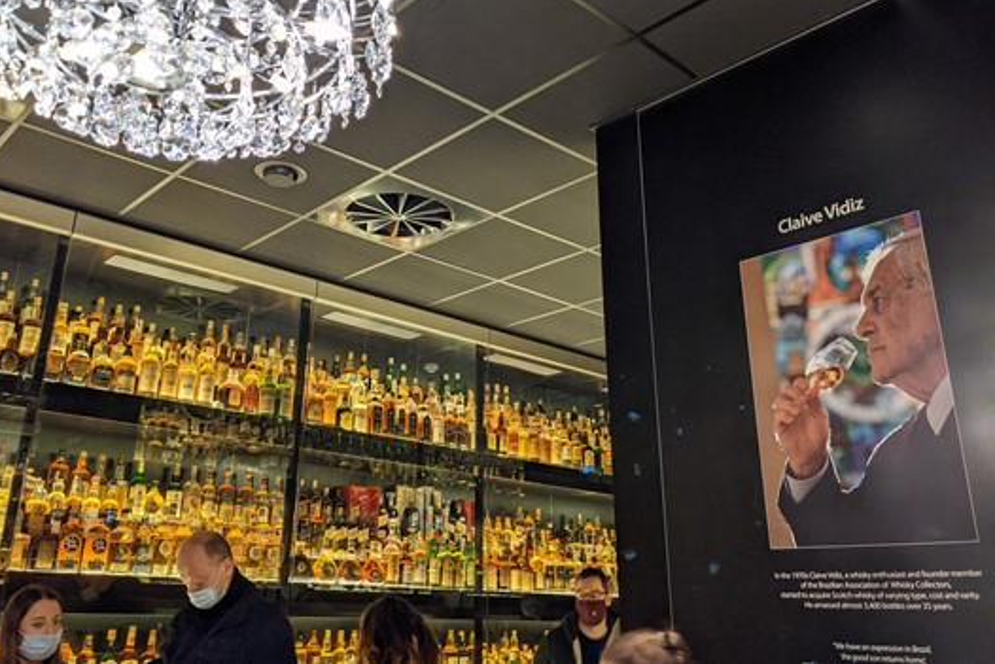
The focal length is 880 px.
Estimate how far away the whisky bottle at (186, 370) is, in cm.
430.9
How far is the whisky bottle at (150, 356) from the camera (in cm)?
424.6
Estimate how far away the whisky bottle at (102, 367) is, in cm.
407.4
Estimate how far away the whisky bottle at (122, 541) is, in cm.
389.1
